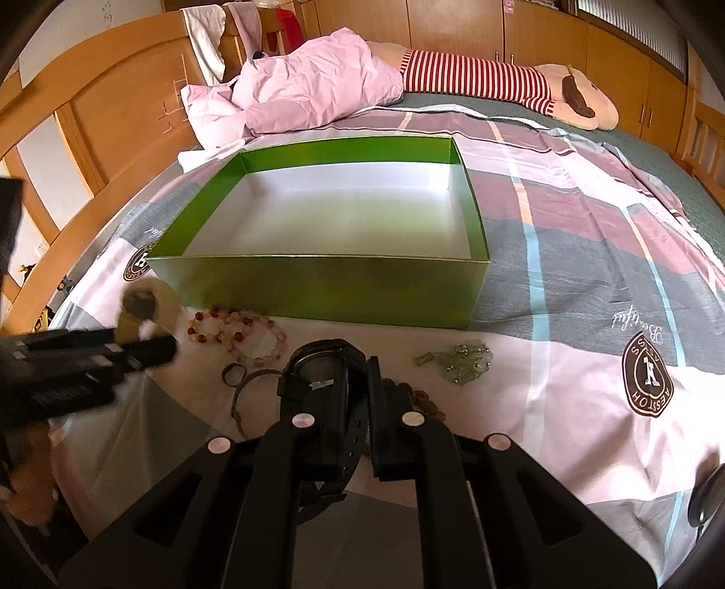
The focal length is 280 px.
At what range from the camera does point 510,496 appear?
0.042 m

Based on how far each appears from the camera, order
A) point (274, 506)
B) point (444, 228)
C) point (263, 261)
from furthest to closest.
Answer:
point (444, 228) > point (263, 261) > point (274, 506)

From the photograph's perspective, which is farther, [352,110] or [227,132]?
[352,110]

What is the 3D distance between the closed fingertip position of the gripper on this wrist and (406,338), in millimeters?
78

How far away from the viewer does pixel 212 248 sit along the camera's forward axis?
28.8cm

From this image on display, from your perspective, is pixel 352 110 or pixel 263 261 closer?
pixel 263 261

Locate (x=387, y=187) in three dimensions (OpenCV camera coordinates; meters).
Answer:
(0.037, -0.133, 0.326)

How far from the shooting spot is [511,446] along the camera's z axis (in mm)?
58

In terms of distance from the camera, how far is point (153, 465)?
14.6cm

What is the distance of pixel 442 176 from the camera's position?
0.300 metres

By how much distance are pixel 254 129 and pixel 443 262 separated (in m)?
0.526

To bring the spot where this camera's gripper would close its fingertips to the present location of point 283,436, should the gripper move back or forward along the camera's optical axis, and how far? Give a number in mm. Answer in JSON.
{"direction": "back", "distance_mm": 65}

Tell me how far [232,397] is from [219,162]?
43.7 centimetres

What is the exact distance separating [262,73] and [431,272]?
0.661 m

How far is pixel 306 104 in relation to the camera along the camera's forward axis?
0.499 m

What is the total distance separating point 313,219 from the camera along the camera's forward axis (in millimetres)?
305

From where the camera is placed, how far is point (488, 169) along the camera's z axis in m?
0.348

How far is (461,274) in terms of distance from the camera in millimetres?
154

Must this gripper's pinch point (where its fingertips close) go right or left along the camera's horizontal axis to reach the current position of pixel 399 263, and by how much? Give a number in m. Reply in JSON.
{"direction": "right", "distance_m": 0.022}

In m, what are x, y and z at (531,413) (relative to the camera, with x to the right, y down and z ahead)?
(0.116, 0.079, 0.149)

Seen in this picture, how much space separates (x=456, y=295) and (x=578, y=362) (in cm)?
11.9

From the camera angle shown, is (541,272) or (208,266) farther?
(541,272)

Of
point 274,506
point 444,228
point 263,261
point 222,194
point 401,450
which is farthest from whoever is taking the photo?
point 222,194

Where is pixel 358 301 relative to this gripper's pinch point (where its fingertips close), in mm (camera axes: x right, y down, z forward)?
(-1, -33, 60)

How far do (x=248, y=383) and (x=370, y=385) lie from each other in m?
0.137

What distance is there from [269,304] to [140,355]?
0.368 ft

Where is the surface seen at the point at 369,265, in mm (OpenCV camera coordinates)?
(7, -17, 160)
